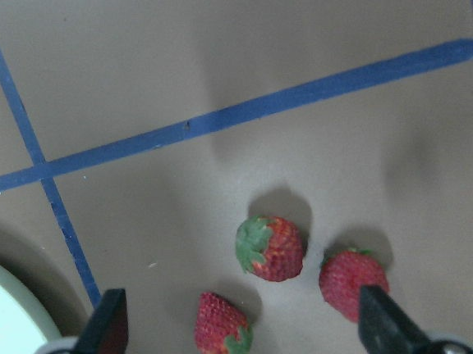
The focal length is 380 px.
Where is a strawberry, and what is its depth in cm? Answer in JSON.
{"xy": [269, 251], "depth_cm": 18.1}
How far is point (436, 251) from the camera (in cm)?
18.2
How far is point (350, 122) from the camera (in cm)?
17.7
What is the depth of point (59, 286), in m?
0.255
